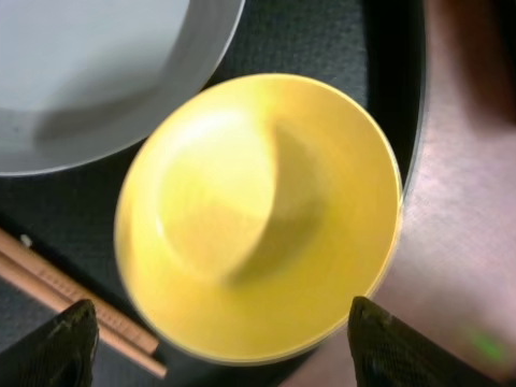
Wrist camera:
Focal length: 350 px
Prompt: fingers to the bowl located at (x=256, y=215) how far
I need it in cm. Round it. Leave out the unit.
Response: 9

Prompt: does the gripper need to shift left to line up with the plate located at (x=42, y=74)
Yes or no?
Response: Yes

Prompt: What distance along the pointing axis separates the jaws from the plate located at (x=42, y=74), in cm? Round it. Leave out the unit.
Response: 8

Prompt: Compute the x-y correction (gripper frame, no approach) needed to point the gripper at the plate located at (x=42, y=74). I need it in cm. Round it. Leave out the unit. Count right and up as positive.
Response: -8, 5

